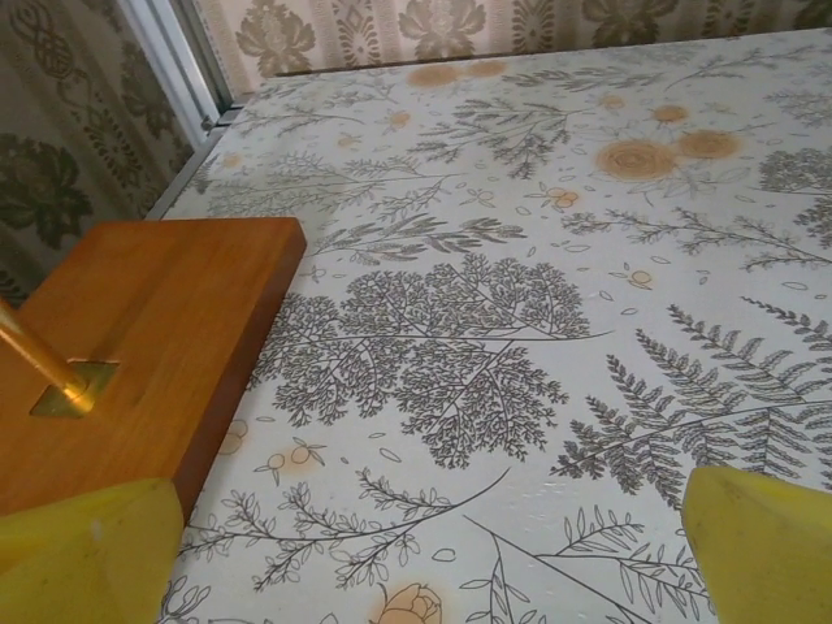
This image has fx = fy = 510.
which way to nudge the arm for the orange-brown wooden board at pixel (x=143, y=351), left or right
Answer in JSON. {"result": "left"}
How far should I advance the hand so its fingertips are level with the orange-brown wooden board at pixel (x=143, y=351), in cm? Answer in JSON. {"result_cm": 11.0}
